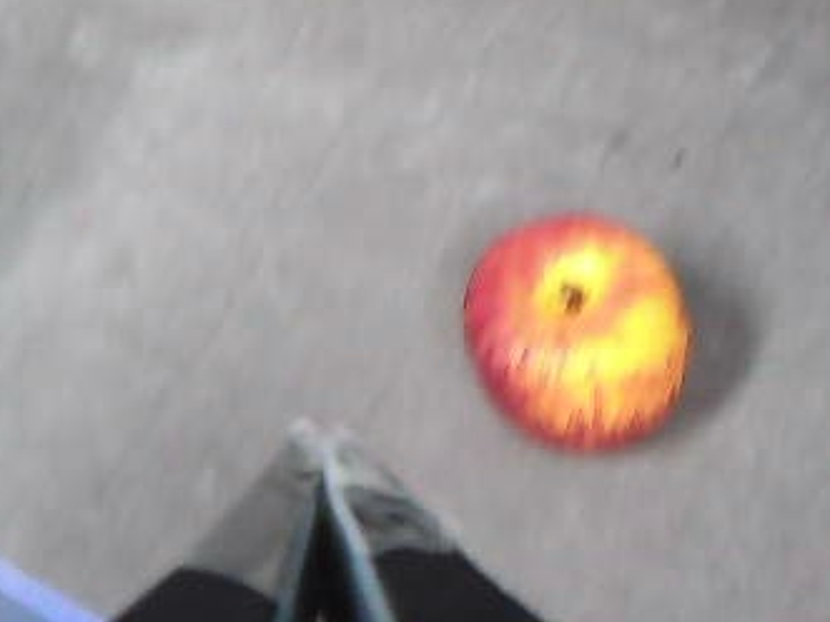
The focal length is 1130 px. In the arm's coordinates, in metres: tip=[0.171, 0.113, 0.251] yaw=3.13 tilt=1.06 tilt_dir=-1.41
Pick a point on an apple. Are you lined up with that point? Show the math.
Apple: pixel (580, 329)
Going straight down, the gripper lands: below the picture
Gap right in the picture ≈ 0.030 m
Gap up in the picture ≈ 0.126 m
Picture right, in the arm's axes = (cos(yaw), sin(yaw)) = (cos(3.13), sin(3.13)) = (-1.000, 0.012)
Picture up, in the arm's axes = (-sin(yaw), cos(yaw)) = (-0.012, -1.000)
Move = gap right * picture right + gap up * picture up = 0.030 * (-1.000, 0.012) + 0.126 * (-0.012, -1.000) = (-0.032, -0.126) m
Target = tip + move = (0.171, 0.113) + (-0.032, -0.126) = (0.139, -0.013) m
Length of the move = sqrt((-0.032)^2 + (-0.126)^2) = 0.130 m
Lined up (within 0.02 m)? 0.130 >= 0.02, so no
